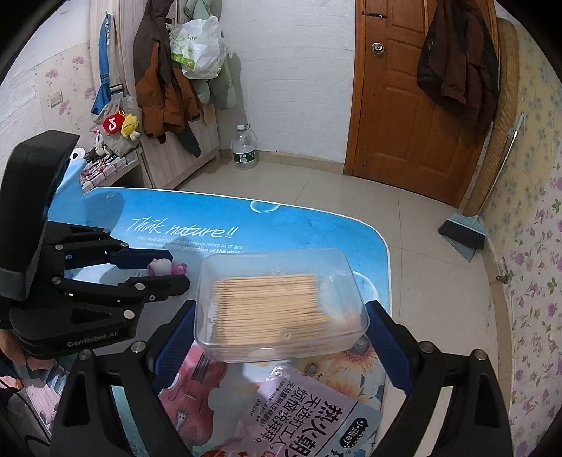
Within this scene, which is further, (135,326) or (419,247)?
(419,247)

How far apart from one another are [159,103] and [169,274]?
1055 millimetres

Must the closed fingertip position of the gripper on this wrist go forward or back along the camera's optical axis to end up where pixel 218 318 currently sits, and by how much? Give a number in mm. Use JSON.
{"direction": "back", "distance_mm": 21}

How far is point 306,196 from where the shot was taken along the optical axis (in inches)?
48.64

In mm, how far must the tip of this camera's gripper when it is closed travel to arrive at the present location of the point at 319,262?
32

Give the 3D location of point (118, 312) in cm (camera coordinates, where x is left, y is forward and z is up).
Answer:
(9.2, 9.1, -4.0)

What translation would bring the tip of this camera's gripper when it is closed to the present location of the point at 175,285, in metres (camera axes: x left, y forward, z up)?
(0.084, 0.022, 0.002)

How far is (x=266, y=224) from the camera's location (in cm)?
22.8

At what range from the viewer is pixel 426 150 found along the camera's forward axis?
40.59 inches

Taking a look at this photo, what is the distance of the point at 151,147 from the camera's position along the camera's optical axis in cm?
96.6

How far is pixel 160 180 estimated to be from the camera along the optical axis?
44.74 inches

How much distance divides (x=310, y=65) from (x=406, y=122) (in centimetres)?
66.9

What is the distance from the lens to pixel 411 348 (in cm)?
6.4

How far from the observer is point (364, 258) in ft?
0.630

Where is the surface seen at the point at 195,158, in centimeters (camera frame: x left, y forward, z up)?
(60.9, 135.7, 58.8)

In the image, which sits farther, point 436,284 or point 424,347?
point 436,284

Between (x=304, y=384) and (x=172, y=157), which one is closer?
(x=304, y=384)

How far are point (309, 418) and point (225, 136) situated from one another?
1773 millimetres

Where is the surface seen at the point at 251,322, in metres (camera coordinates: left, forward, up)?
(0.016, 0.110, -0.044)

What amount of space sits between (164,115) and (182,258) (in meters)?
1.026

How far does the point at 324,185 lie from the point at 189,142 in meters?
0.910

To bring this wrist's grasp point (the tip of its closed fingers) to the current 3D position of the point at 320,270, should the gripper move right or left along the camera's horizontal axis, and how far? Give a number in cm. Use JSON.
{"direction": "right", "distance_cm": 2.3}

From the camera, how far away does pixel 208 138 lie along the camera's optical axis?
140.8cm

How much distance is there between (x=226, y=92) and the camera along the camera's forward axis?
103.7 cm

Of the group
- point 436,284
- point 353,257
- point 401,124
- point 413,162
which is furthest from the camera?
point 413,162

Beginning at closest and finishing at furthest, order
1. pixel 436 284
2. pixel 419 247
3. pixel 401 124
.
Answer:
pixel 436 284 → pixel 419 247 → pixel 401 124

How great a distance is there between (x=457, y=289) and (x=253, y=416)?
106.6 cm
